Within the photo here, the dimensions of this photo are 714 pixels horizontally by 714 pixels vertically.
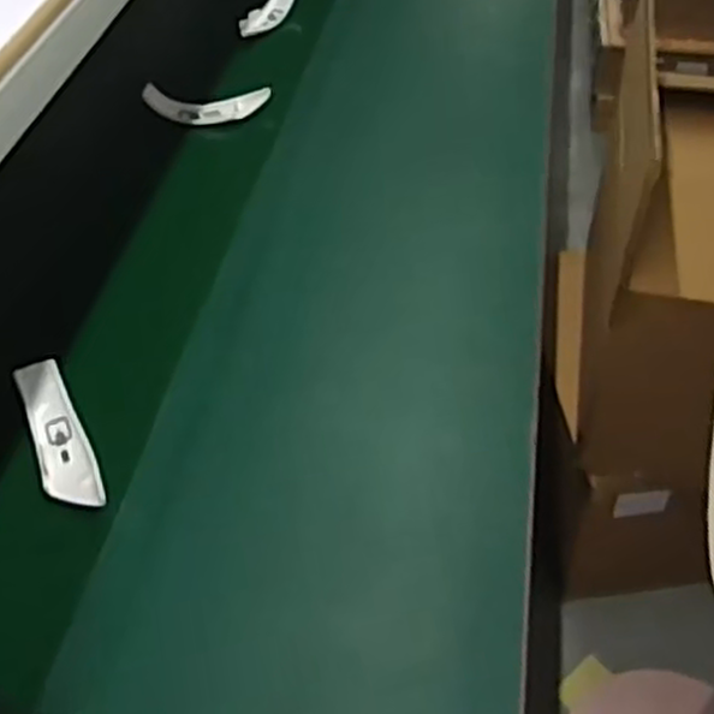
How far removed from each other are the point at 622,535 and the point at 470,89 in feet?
2.50

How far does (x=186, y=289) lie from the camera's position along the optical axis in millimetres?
1402

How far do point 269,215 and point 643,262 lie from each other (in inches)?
18.46

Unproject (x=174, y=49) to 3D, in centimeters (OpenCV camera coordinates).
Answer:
(-29.5, -50.1, 138.7)

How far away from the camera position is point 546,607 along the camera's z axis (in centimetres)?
160.5

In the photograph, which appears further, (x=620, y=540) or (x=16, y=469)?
(x=620, y=540)

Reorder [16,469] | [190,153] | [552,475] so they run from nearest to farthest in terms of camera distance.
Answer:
[16,469], [190,153], [552,475]

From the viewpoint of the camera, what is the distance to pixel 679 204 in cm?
126.7

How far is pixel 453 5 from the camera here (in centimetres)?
171.2

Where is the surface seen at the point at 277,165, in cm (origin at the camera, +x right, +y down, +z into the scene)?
(-11.5, -28.1, 125.5)

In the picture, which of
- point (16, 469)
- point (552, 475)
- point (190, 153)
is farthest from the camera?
point (552, 475)

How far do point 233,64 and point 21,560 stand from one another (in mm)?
893

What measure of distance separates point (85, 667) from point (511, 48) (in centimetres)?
119.9

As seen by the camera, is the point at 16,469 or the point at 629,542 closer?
the point at 16,469

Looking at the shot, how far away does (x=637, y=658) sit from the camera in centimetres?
150.6

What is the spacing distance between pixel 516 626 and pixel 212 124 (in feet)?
2.94

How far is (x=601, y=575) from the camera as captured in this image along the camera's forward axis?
150.5 cm

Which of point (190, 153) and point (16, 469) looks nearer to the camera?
point (16, 469)

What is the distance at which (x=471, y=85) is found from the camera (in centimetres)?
140.0

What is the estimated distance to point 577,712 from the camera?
1.50 m

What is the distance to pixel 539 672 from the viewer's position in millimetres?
1543

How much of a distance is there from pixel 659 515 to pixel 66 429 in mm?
910

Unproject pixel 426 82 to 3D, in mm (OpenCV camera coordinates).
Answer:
(118, -466, 1436)
